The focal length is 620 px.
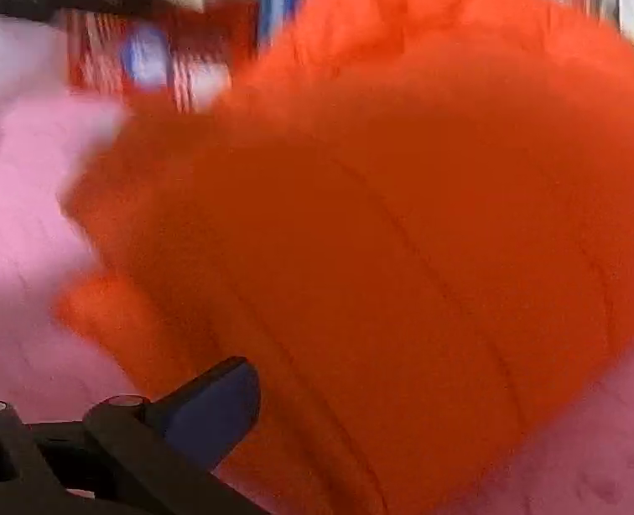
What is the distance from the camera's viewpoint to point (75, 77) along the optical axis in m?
0.860

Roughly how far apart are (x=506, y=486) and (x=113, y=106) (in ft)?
2.293

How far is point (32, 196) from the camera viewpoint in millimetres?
484

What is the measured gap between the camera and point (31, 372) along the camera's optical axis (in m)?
0.278

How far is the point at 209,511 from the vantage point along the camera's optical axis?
0.222 ft

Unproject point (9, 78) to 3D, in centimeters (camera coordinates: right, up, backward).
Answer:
(-44.7, 23.7, -79.0)

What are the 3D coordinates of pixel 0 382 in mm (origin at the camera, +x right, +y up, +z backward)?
(-154, -60, -269)

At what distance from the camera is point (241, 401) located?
12.2cm

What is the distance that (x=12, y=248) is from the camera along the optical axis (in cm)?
39.6

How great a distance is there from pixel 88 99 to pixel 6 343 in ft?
1.921

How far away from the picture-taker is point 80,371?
11.07 inches

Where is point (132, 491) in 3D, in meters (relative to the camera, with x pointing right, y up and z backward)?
(-0.025, -0.030, -0.076)

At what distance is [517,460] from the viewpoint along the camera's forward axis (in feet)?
0.749

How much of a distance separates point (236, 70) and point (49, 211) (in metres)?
0.311

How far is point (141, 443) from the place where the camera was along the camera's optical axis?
0.273 ft
